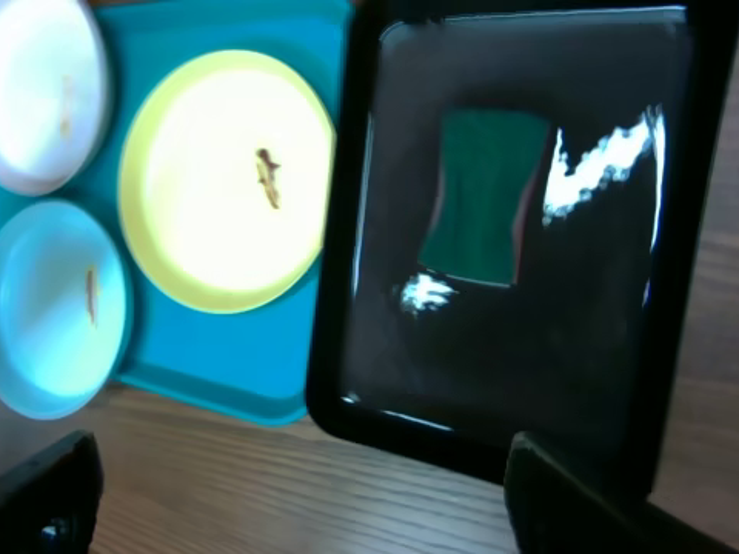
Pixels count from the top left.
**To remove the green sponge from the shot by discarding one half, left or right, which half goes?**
right

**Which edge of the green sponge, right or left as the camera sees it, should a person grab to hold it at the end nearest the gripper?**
left

